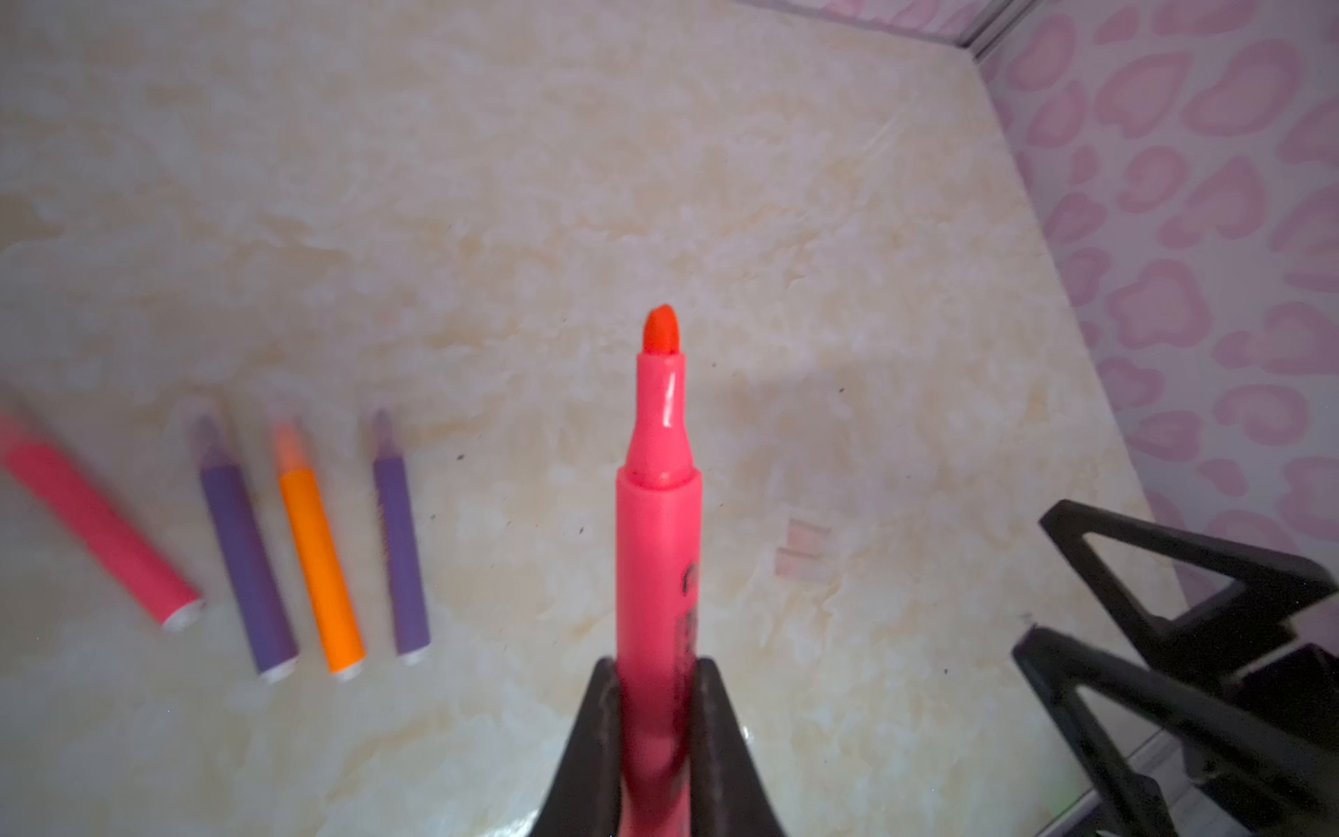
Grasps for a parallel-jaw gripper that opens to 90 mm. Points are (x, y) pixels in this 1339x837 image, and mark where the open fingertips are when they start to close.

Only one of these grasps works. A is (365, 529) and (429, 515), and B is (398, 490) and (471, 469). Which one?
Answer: A

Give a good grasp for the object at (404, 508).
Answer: [[362, 564], [441, 543]]

